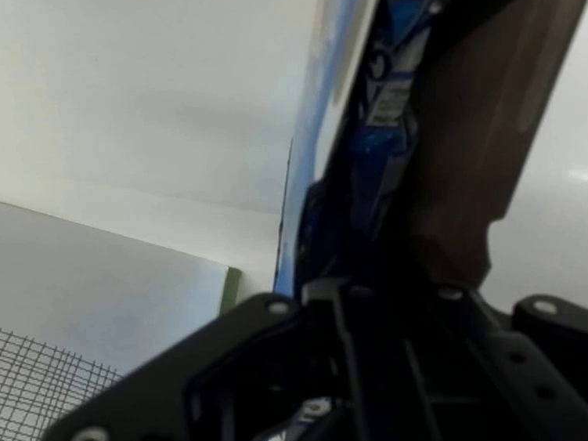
### What is the distance between the camera and the sachet seen at (x=382, y=145)? No need to be exact.
I'd say 15 centimeters.

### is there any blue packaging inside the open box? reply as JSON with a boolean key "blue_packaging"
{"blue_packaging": true}

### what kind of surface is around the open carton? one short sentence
It's a plain, smooth white surface.

### At what distance from the camera does pixel (x=238, y=15) appear? No need to be exact.
About 27 centimeters from the camera.

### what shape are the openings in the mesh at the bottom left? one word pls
Square

